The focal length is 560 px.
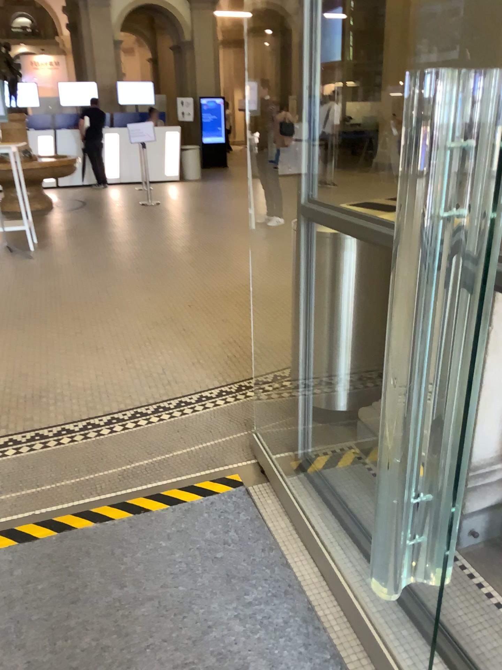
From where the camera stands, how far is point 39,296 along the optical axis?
4.78 m

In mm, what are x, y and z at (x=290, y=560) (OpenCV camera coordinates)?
(135, 799, 1956)

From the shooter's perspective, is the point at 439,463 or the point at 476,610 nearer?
the point at 439,463

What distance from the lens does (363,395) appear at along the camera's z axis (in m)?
2.71

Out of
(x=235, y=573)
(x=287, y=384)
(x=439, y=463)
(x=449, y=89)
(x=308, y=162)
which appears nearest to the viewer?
(x=449, y=89)

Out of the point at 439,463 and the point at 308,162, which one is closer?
the point at 439,463

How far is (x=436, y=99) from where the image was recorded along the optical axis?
0.98m

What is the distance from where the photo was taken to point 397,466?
1222mm

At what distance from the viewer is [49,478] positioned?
2426 mm

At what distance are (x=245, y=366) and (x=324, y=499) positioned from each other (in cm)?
133

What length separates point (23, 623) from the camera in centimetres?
175

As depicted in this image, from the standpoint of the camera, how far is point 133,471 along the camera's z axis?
2.47m

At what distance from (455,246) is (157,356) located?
277cm

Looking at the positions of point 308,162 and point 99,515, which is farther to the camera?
point 99,515

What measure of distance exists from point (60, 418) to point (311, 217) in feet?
5.70

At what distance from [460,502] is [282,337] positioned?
8.34ft

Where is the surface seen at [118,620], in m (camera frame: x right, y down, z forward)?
(-0.42, 0.90, 1.74)

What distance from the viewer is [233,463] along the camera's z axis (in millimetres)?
2521

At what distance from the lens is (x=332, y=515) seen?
2168 millimetres

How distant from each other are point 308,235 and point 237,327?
1999mm

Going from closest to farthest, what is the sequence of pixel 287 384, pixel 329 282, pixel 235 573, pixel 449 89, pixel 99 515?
pixel 449 89 → pixel 235 573 → pixel 99 515 → pixel 329 282 → pixel 287 384

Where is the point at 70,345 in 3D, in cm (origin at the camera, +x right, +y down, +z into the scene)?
(-125, 9, 381)

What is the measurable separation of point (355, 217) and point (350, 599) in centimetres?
119
